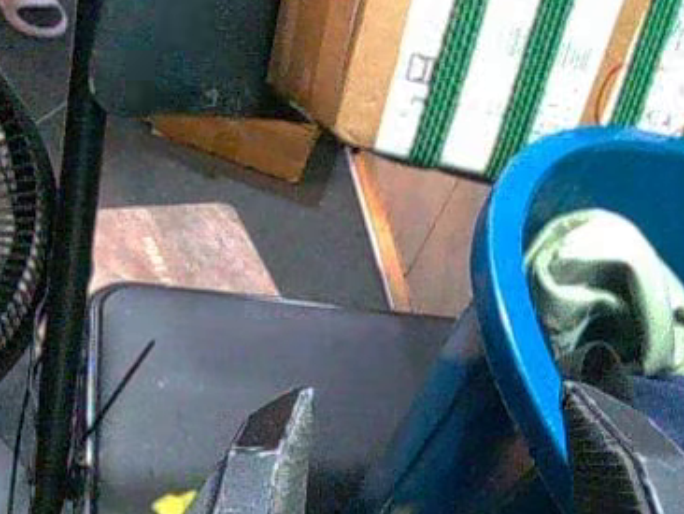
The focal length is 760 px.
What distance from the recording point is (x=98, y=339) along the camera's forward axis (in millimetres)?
530

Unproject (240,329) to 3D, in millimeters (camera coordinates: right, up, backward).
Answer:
(-79, -58, -592)

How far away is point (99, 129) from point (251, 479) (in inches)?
14.44

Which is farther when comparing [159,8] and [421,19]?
[159,8]

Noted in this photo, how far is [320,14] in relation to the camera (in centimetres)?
35.6

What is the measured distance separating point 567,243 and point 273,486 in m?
0.27

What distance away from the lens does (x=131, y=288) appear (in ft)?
1.87

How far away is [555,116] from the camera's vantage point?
367mm

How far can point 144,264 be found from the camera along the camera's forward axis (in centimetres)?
109.9

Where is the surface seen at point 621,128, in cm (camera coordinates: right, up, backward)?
(13.4, 6.1, -36.4)

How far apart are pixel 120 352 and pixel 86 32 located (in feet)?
0.75

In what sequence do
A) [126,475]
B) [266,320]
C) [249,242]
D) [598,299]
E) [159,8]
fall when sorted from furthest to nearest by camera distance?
[249,242] → [266,320] → [126,475] → [159,8] → [598,299]

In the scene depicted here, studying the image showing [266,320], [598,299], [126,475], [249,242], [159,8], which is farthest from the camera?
[249,242]

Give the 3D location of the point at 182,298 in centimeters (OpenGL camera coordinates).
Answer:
(-12.3, -3.3, -58.6)

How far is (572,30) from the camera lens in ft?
1.15

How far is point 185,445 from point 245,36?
26.7 cm

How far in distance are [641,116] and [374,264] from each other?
92.4 cm

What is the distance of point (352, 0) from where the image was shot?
1.063 feet

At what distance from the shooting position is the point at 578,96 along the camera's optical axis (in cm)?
36.6

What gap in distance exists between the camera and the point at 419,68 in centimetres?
33.5

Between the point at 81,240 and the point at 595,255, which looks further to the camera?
the point at 81,240

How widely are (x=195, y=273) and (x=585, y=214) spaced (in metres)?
0.85

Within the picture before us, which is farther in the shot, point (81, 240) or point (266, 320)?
point (266, 320)
